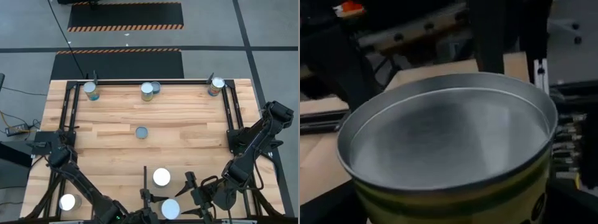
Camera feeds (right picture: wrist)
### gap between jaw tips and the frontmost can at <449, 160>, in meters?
0.022m.

